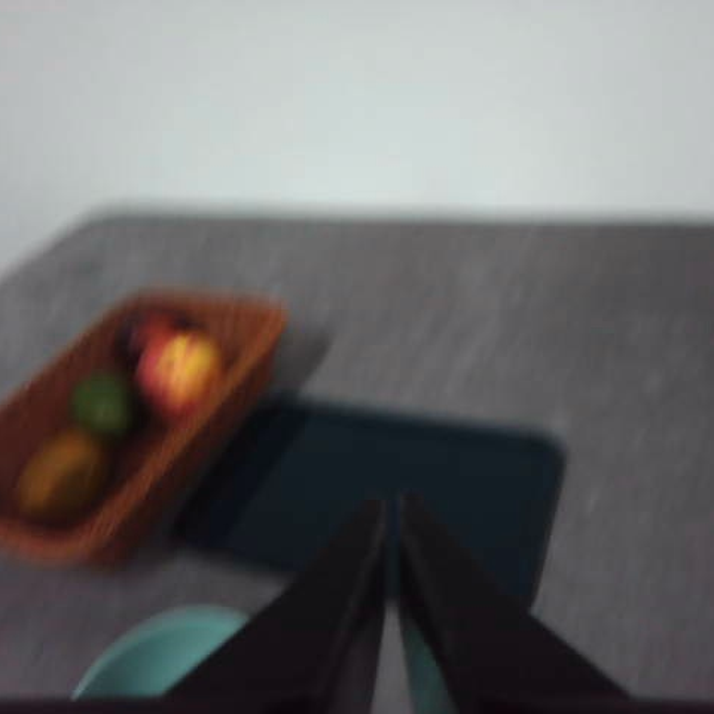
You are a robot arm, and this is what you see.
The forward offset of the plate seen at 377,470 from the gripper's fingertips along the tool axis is 34.8 centimeters.
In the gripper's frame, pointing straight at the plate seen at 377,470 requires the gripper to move down.
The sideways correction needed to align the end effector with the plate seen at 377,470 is 0.9 centimeters to the left.
